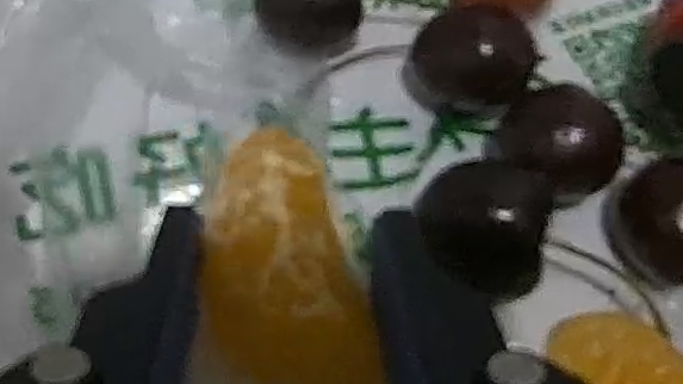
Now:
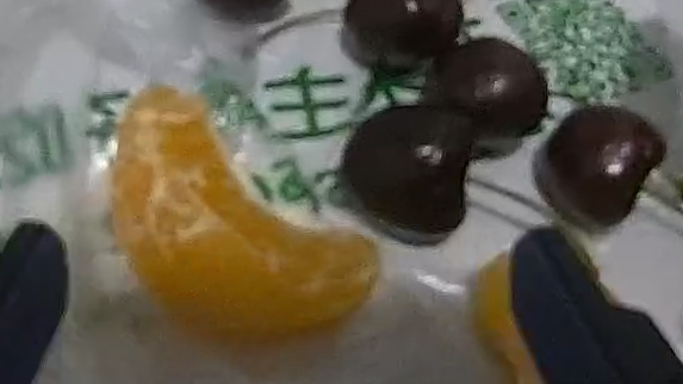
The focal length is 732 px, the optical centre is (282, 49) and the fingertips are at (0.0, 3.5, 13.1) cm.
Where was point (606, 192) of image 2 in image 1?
[679, 252]
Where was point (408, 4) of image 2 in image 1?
[482, 47]
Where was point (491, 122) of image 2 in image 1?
[568, 177]
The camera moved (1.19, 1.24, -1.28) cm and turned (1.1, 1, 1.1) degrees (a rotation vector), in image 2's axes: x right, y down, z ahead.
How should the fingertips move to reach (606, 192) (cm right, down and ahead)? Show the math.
Match in image 1: (679, 252)
Lens distortion: too large to triangulate
Depth by eye ≈ 14.6 cm
Right of the camera ≈ 7.0 cm
Down from the camera ≈ 3.1 cm
Offset = (right, down, depth) - fingertips = (7.0, 3.1, 14.6) - (0.0, 3.5, 13.1) = (7.0, -0.4, 1.5) cm
Is that point where the fingertips would close? no
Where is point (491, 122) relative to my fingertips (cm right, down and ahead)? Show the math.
Match in image 1: (568, 177)
Lens distortion: too large to triangulate
Depth by eye ≈ 15.7 cm
Right of the camera = (x - centre x) · depth / focal length = (491 - 282) · 15.7 / 732 = 4.5 cm
Down from the camera = (y - centre y) · depth / focal length = (122 - 49) · 15.7 / 732 = 1.6 cm
Offset = (right, down, depth) - fingertips = (4.5, 1.6, 15.7) - (0.0, 3.5, 13.1) = (4.5, -1.9, 2.6) cm
Is that point where the fingertips would close? no
